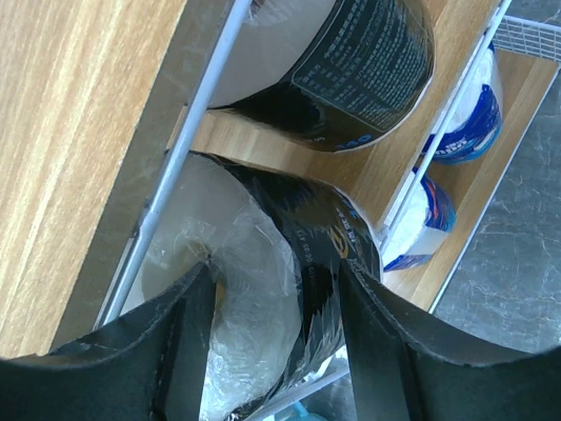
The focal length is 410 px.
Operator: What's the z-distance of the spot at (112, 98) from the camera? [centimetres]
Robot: 8.1 centimetres
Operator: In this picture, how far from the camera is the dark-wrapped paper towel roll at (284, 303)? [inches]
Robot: 4.8 inches
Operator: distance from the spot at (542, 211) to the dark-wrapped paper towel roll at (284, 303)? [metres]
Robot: 0.369 metres
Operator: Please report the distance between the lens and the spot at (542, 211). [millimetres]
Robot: 392 millimetres
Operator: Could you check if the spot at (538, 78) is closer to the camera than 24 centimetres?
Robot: nope
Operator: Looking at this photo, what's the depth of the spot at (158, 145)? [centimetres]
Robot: 8.1 centimetres
